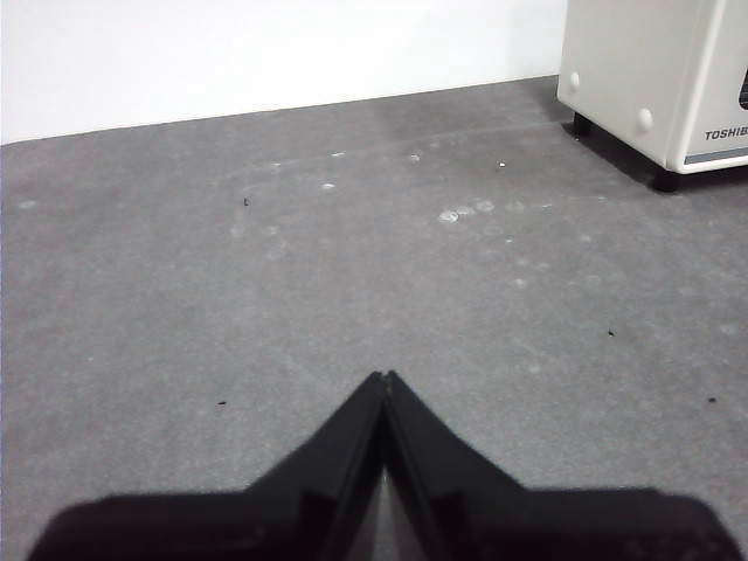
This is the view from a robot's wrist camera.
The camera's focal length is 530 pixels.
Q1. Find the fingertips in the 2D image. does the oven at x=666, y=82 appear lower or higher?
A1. higher

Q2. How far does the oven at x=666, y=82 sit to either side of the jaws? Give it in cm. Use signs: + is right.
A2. 21.1

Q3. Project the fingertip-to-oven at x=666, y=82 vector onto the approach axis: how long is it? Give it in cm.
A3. 30.8

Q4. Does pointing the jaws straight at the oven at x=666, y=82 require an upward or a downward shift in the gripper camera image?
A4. up

